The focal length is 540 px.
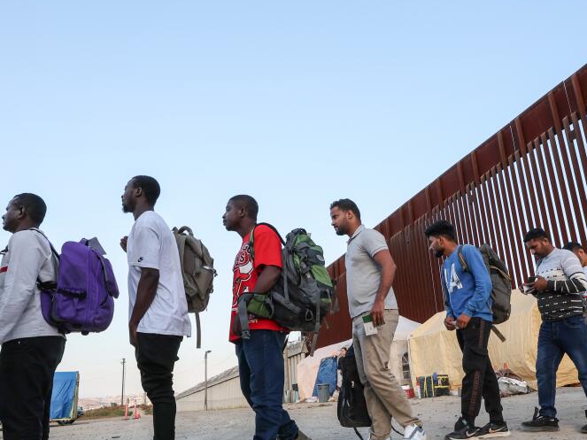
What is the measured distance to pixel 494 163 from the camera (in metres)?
15.4

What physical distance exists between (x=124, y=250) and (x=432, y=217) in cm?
1681

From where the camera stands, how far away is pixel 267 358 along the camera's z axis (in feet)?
11.3

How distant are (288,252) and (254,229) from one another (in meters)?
0.29

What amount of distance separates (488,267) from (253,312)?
6.89 feet

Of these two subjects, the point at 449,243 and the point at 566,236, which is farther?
the point at 566,236

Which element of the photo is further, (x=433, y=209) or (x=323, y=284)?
(x=433, y=209)

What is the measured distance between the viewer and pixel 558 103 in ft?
42.1

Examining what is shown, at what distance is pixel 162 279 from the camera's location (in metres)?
3.45

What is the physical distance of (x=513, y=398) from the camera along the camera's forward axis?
9564 mm

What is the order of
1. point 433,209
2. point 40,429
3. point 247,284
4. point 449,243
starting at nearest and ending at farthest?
point 40,429, point 247,284, point 449,243, point 433,209

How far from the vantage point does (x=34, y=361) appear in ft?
10.3

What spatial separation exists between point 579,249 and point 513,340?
7887mm

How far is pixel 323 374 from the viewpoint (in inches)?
745

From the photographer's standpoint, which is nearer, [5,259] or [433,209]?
[5,259]

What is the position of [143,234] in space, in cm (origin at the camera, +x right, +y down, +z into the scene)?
(-90, 10, 345)

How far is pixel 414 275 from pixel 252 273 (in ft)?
57.6

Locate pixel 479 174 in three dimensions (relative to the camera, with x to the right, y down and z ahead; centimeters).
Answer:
(575, -139, 1614)

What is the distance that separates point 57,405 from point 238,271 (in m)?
22.5

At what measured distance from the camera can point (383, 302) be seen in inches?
152

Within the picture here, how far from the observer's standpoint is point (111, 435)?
32.0 ft

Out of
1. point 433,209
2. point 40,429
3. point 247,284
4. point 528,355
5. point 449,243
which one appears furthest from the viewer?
point 433,209

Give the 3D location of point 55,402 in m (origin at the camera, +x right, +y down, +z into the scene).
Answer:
(-9.65, 7.54, 22.95)
